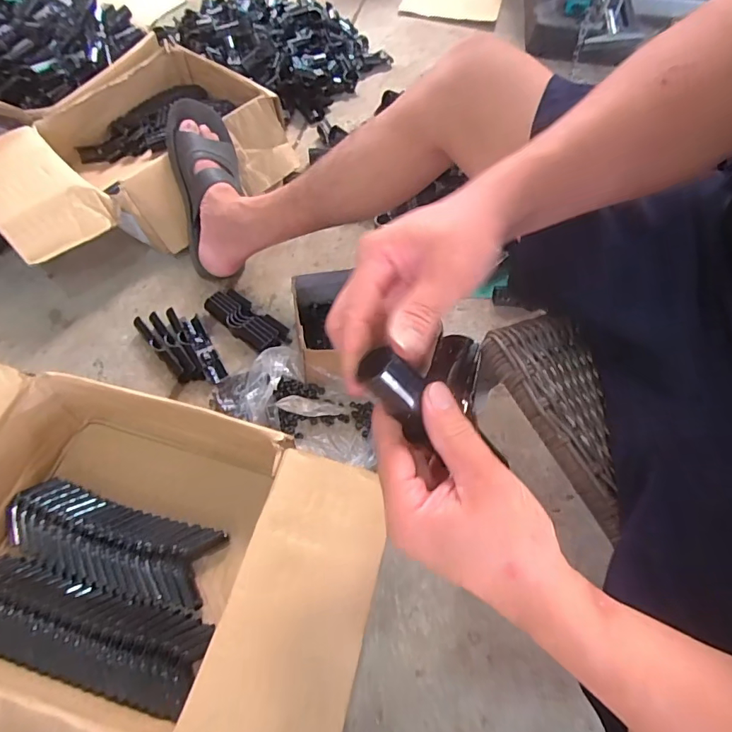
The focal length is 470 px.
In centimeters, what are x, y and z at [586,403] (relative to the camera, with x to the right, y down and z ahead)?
(22.2, 3.7, 47.0)

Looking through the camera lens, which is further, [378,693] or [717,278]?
[378,693]

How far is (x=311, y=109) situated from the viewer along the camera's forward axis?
40.18 inches

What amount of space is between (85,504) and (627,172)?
67.2 cm

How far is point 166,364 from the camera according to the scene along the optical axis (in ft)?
2.330

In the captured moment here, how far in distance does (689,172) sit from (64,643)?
738mm

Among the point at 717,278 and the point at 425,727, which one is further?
the point at 425,727

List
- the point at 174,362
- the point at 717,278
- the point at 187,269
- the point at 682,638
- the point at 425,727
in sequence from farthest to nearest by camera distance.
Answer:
the point at 187,269 > the point at 174,362 > the point at 425,727 > the point at 717,278 > the point at 682,638

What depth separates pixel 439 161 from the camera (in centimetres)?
55.0

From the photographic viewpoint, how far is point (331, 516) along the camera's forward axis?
471 millimetres

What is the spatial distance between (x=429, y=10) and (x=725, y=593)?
62.50 inches

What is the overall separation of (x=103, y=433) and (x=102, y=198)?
0.370 m

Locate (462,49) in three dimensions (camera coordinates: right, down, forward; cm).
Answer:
(10.2, -33.5, 49.4)

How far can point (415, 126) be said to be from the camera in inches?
21.04

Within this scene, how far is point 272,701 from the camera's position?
39.6cm

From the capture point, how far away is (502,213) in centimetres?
29.3

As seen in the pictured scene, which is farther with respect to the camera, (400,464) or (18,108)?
(18,108)

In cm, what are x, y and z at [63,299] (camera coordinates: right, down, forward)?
(-50.6, -11.1, 78.1)

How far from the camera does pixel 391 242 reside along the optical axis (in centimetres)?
28.9

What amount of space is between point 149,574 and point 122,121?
0.844m

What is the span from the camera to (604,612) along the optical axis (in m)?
0.246

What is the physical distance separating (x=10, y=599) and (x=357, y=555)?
0.410 meters

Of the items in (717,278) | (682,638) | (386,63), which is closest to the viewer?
(682,638)
